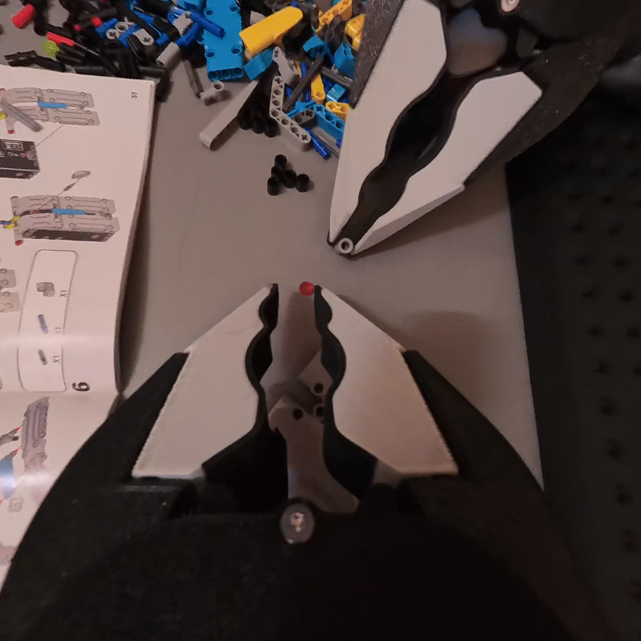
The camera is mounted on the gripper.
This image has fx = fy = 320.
depth at point column 181, row 271 (millimetres)	169
depth of point column 227, row 497 (millimetres)	58
point column 206, row 365 depth (millimetres)	87
